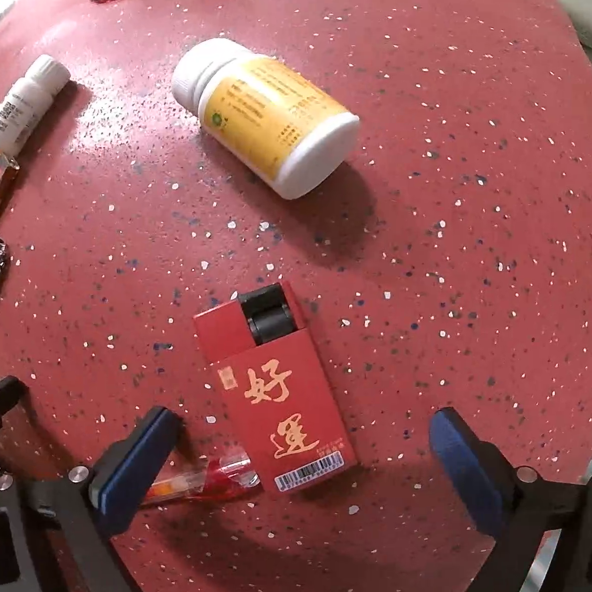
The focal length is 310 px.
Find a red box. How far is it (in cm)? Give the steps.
Pixel: (257, 342)
Opposite edges: (228, 409), (323, 371)
Apparent span = √((323 − 228)² + (409 − 371)²) = 102 px
Real span ≈ 3.5 cm
Depth = focal length × real span / apparent span = 310 × 3.5 / 102 = 10.6 cm
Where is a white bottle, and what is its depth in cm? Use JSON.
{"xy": [260, 108], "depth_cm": 7.7}
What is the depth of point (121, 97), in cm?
11.1
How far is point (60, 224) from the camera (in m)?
0.12
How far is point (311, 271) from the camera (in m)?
0.12
